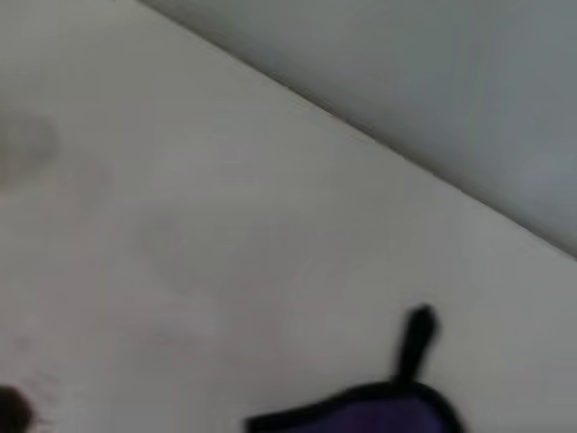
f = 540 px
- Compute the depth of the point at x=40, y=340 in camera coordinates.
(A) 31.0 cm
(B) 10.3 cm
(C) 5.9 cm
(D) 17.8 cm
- (A)
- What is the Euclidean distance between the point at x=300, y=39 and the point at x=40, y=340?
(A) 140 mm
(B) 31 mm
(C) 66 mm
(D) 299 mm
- (D)
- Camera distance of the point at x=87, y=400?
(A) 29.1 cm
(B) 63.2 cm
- (A)
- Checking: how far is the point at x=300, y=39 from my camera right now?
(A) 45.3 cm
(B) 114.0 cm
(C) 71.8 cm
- (A)
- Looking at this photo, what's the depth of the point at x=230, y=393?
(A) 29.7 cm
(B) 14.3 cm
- (A)
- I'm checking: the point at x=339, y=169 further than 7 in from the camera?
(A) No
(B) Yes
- (B)
